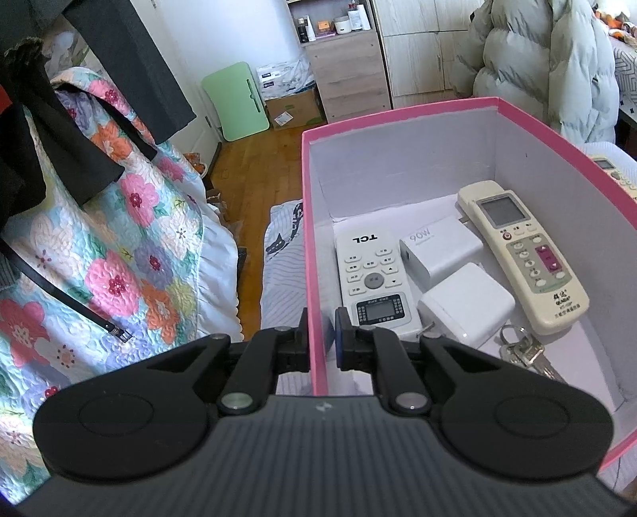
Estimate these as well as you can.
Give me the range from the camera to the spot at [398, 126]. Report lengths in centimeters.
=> about 24.9 cm
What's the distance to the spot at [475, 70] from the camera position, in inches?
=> about 38.0 in
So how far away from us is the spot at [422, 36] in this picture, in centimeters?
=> about 140.7 cm
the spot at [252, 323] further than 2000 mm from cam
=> no
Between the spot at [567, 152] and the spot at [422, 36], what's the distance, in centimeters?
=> about 178.9 cm
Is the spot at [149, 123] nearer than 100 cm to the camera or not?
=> yes
